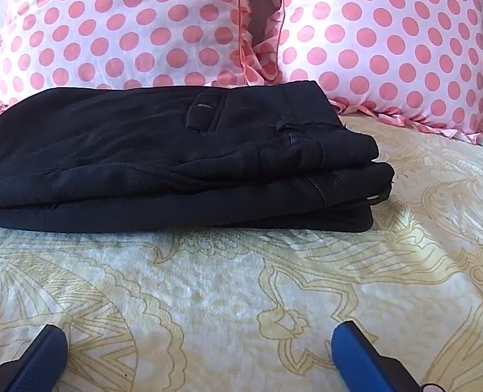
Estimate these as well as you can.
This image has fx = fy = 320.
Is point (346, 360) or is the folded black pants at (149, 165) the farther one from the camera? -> folded black pants at (149, 165)
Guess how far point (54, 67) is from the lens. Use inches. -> 15.6
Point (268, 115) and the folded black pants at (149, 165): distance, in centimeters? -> 12.8
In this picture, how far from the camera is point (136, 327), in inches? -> 4.4
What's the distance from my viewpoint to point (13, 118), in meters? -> 0.253
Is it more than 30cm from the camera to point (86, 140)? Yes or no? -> No.
